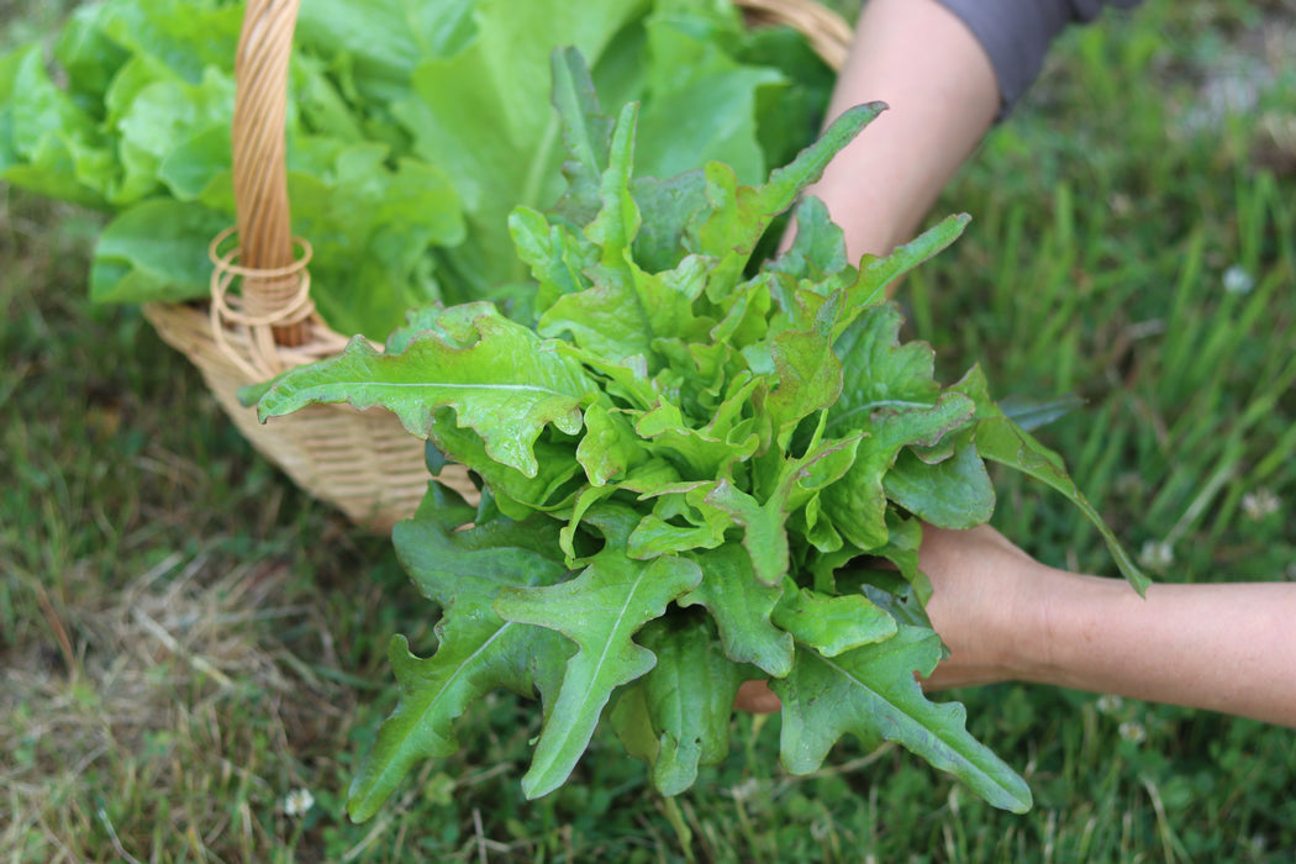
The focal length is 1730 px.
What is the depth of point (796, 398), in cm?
64.9
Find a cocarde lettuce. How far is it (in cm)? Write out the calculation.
Pixel: (680, 478)
Opposite edges: (512, 212), (1011, 809)
Size in pixels = √((1011 − 512)² + (809 − 212)²) = 778 px
Physical size ≈ 30.0 cm
Distance from the camera = focal length × physical size ÷ size in pixels = 1730 × 30.0 ÷ 778 = 66.7 cm
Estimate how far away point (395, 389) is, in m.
0.65
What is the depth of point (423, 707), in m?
0.66
